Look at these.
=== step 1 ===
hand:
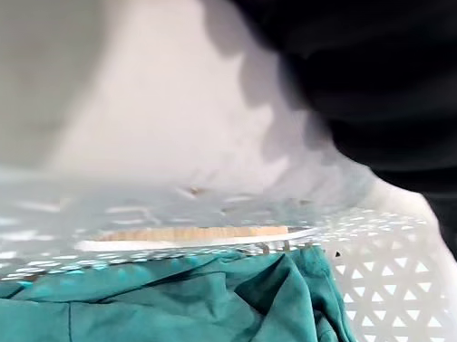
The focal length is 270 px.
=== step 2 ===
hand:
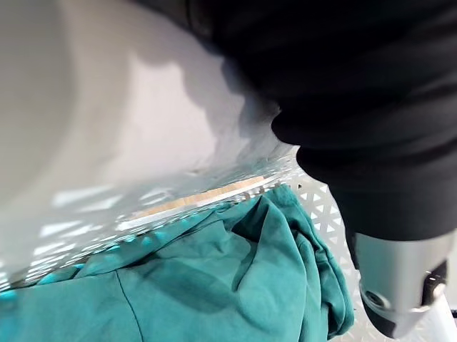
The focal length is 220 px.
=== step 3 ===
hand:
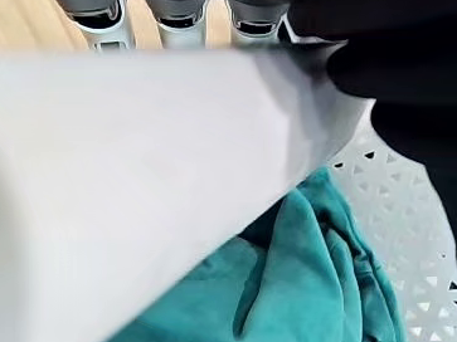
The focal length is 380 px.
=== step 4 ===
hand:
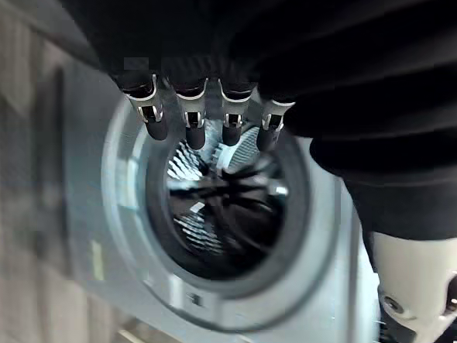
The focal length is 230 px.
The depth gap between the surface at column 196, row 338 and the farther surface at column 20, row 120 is 148 millimetres.
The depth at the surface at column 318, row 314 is 271 millimetres.
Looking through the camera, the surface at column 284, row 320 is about 297 millimetres away.
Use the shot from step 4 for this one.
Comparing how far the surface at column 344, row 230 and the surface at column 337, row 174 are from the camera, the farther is the surface at column 344, row 230.
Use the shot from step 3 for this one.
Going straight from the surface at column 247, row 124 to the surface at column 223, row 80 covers 10 millimetres.
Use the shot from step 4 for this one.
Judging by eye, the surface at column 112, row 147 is 450 millimetres from the camera.
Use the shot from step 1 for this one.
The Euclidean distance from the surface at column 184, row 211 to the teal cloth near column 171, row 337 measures 94 millimetres.
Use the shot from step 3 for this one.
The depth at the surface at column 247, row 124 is 73 millimetres.
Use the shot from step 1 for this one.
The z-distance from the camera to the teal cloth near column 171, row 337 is 137 millimetres.
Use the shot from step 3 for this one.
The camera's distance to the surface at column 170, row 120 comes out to 61 millimetres.
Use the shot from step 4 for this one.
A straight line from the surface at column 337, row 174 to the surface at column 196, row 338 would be 426 millimetres long.
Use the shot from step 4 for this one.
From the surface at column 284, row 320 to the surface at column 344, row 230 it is 147 millimetres.
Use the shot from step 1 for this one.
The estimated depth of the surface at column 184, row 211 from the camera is 82 millimetres.
